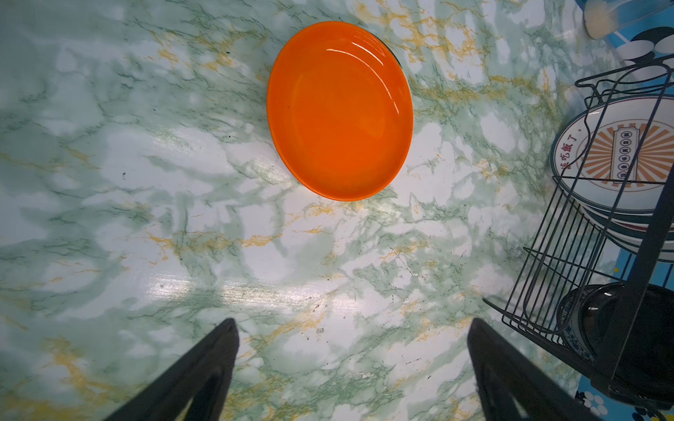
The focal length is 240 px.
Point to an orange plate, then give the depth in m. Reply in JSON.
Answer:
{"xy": [339, 109], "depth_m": 0.243}

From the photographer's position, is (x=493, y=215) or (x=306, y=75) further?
(x=493, y=215)

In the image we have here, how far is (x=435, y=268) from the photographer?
339 millimetres

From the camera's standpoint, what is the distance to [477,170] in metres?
0.35

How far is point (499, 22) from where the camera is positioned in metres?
0.32

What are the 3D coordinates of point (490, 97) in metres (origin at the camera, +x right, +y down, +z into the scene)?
(0.203, -0.134, 0.337)

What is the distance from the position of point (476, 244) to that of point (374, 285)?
18.3cm

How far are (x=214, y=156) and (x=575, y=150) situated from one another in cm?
54.2

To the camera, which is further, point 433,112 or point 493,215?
point 493,215

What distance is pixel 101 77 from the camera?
0.565 ft

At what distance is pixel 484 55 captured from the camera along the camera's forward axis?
1.052ft

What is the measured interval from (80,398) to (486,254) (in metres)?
0.49

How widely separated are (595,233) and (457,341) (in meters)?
0.42

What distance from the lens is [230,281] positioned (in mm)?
229

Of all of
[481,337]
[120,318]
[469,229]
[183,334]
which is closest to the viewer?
[481,337]

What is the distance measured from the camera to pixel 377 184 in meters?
0.25

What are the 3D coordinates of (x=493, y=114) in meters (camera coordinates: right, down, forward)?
(0.212, -0.114, 0.344)

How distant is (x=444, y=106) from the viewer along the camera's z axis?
306mm
